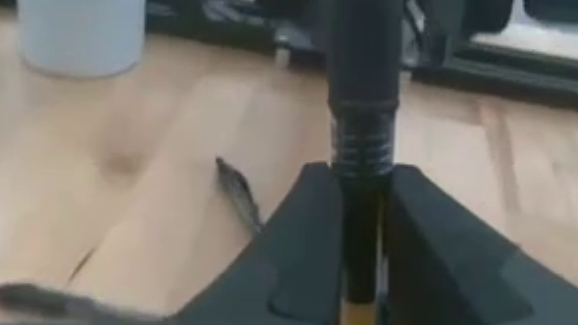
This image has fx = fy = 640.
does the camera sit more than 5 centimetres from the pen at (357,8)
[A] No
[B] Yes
[B] Yes
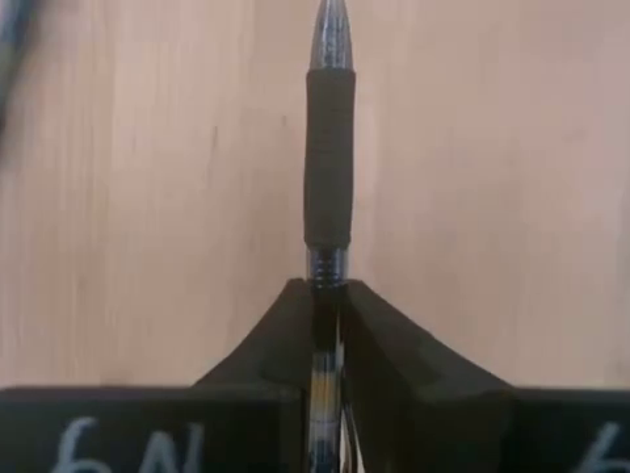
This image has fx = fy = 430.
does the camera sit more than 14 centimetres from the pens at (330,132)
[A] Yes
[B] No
[B] No
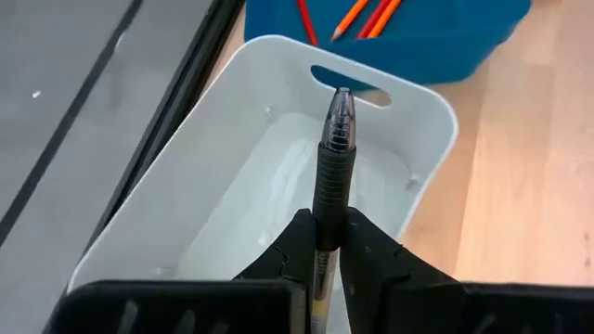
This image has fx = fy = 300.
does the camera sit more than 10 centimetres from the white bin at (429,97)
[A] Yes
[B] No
[A] Yes
